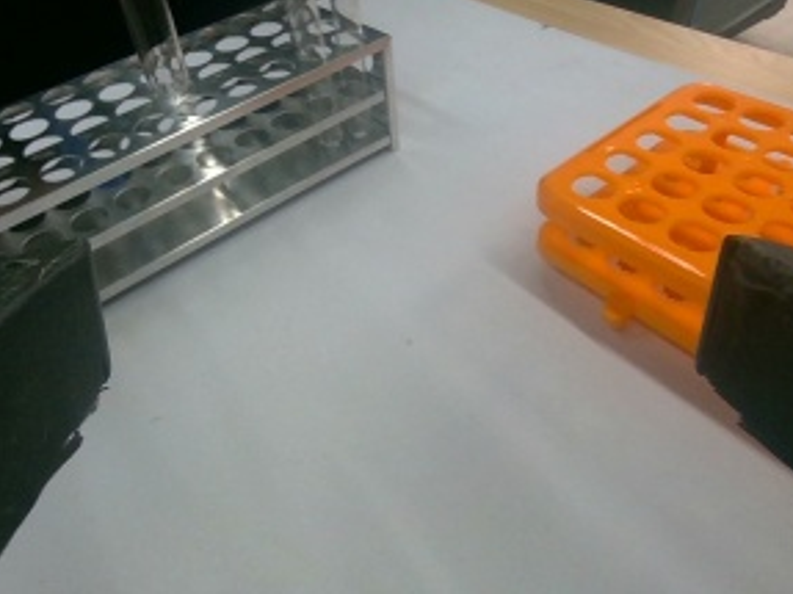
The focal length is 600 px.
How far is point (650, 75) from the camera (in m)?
0.40
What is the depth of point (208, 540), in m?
0.21
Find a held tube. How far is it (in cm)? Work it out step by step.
Pixel: (139, 1)
Edge pixels: (126, 21), (168, 7)
Apparent span = √((168 - 126)² + (21 - 7)²) = 44 px
True span ≈ 2.0 cm
Depth = focal length × true span / apparent span = 600 × 2.0 / 44 = 27.3 cm
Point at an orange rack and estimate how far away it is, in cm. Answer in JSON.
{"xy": [769, 180], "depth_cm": 24.3}
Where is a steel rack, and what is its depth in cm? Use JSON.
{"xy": [147, 139], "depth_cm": 27.6}
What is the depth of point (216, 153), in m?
0.31
